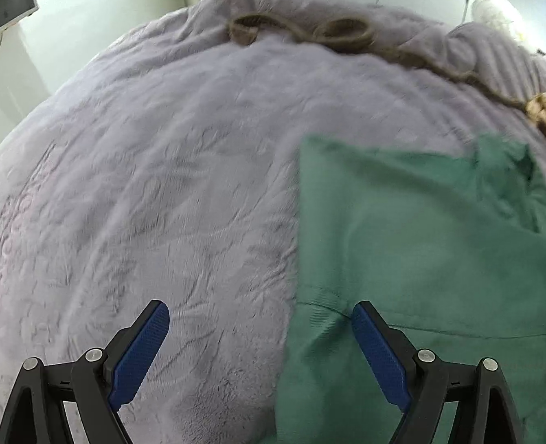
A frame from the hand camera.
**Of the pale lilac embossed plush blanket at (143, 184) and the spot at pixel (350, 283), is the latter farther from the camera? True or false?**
false

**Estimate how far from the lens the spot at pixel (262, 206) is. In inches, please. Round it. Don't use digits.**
six inches

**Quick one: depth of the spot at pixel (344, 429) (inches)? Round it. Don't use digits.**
three inches

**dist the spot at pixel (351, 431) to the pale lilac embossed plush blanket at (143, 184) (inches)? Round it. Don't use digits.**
eight inches

